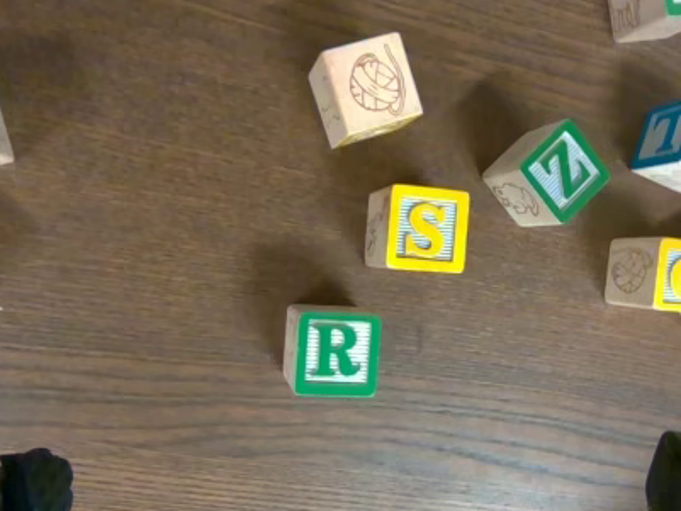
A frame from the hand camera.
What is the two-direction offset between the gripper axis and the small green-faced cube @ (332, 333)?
Left: 0.3 centimeters, then down: 3.1 centimeters
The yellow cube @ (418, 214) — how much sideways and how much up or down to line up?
Right: 2.8 centimeters, then up: 0.5 centimeters
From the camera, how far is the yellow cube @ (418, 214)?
Approximately 20.3 centimeters
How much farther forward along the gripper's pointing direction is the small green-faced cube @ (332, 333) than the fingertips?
Approximately 9.9 centimeters
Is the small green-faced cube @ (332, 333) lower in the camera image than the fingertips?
No
